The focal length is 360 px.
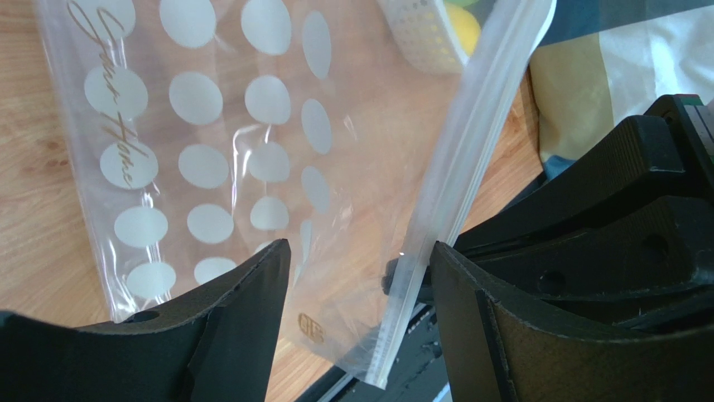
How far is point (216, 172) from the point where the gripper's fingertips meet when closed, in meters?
0.180

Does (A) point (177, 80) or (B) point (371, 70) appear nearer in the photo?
(A) point (177, 80)

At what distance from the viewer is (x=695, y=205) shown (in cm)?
9.1

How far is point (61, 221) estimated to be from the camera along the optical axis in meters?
0.224

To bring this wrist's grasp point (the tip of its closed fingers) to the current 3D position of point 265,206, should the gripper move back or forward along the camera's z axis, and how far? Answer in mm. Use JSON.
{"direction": "forward", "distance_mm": 162}

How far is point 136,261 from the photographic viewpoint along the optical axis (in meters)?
0.252

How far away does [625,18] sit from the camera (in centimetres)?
44.1

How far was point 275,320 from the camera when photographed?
4.98 inches

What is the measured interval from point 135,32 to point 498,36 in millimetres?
240

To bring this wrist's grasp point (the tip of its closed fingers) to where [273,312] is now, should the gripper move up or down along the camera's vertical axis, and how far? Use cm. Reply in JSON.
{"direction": "down", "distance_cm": 1.8}

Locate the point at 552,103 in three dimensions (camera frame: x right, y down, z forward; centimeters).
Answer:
(29.1, -15.4, 55.0)

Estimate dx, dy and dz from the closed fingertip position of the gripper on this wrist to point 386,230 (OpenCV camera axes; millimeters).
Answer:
(28, 10, 255)

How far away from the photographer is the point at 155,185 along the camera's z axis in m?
0.256

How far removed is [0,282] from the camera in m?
0.209

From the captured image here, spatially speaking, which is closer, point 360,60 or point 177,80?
point 177,80

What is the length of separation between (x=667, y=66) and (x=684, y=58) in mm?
15

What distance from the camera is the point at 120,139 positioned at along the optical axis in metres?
0.240

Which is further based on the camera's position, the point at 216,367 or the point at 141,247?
the point at 141,247

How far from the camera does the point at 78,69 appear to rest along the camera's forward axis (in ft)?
0.735

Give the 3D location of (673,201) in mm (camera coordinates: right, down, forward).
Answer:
(79, -1, 91)

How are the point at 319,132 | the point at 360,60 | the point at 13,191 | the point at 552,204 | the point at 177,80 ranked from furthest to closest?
the point at 360,60
the point at 319,132
the point at 177,80
the point at 13,191
the point at 552,204

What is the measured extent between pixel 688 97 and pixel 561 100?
19.15 inches

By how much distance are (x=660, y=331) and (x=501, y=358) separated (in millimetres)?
66

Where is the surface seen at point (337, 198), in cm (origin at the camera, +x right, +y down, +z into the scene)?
(-2.5, -0.6, 35.8)

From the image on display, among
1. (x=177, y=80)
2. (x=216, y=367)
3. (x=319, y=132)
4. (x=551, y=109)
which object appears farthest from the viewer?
(x=551, y=109)

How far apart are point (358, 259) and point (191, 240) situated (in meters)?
0.169

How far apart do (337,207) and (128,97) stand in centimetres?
19.2
